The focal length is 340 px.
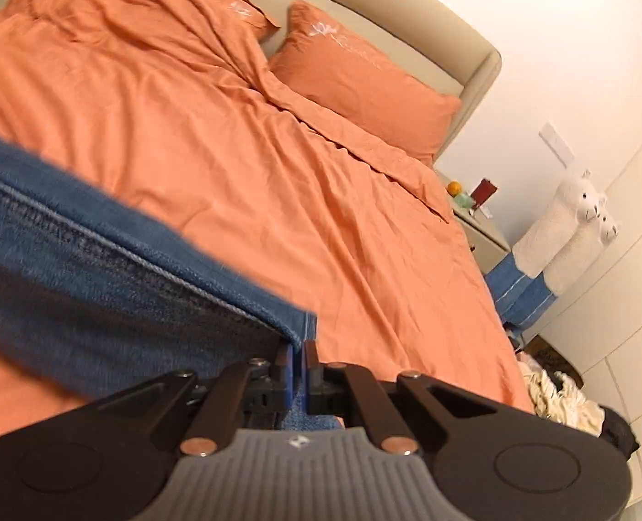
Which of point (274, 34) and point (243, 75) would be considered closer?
point (243, 75)

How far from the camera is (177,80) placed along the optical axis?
0.619 meters

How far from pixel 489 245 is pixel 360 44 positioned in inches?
39.11

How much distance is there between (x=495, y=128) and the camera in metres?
1.309

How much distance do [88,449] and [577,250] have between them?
1775 millimetres

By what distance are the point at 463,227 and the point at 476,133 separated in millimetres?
429

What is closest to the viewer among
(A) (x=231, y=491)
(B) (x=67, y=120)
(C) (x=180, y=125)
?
(A) (x=231, y=491)

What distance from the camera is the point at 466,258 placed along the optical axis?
0.882m

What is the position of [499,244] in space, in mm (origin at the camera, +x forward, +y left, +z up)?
(1406, -813, 78)

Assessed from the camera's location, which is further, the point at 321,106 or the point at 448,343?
the point at 321,106

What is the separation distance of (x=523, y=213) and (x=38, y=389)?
1.944m

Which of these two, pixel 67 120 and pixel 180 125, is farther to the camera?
pixel 180 125

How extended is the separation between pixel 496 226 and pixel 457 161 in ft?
1.515

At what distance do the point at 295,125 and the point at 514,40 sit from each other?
114.4 cm

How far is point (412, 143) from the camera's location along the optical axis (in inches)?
40.16

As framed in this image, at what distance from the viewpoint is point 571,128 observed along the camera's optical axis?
51.30 inches

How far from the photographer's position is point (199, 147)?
1.657ft

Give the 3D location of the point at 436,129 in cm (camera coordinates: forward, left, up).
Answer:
(105.8, -39.7, 44.5)

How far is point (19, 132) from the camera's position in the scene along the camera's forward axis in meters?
0.315

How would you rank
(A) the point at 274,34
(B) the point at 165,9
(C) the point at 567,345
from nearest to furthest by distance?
(B) the point at 165,9 → (A) the point at 274,34 → (C) the point at 567,345

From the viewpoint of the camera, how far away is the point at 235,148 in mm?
562

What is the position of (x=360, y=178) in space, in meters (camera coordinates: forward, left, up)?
(0.740, -0.088, 0.182)

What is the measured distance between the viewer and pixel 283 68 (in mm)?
899
